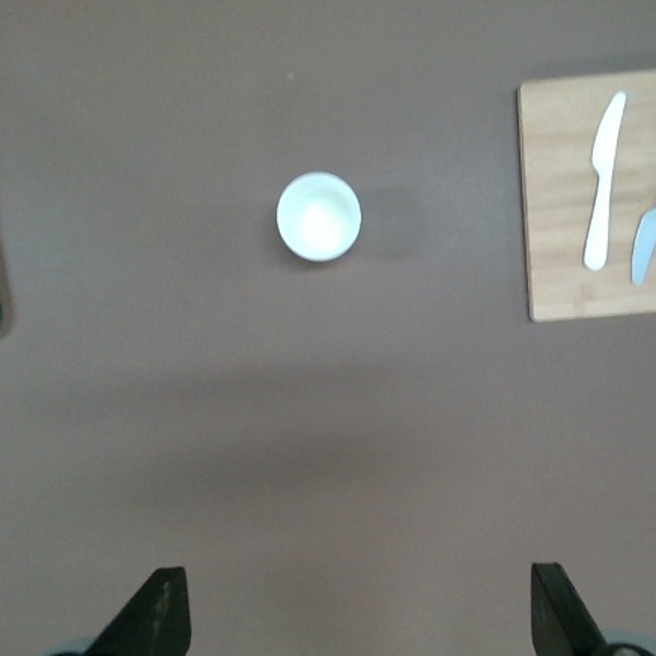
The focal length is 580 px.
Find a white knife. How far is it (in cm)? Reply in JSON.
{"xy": [607, 139], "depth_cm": 57.6}
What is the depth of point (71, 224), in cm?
60.9
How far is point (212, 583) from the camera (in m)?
0.667
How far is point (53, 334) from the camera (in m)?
0.626
